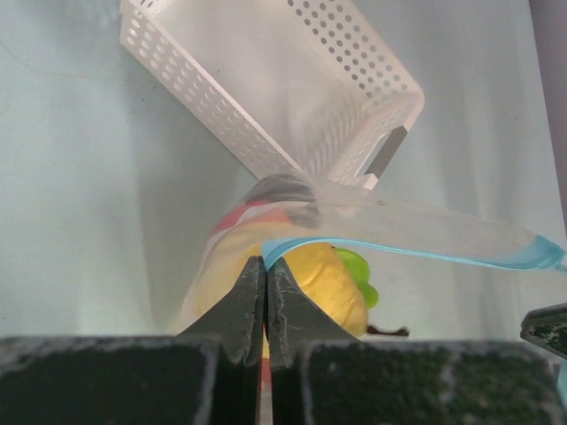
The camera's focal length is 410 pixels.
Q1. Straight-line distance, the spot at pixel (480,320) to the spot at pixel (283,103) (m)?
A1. Best guess: 0.422m.

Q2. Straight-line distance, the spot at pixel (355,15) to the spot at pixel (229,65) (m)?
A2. Best guess: 0.162m.

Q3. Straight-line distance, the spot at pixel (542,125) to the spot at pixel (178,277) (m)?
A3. Best guess: 0.741m.

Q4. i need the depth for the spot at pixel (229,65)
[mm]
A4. Estimated at 461mm.

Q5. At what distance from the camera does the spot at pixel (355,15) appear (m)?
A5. 0.485m from the camera.

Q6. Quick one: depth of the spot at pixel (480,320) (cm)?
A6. Roughly 60.5cm.

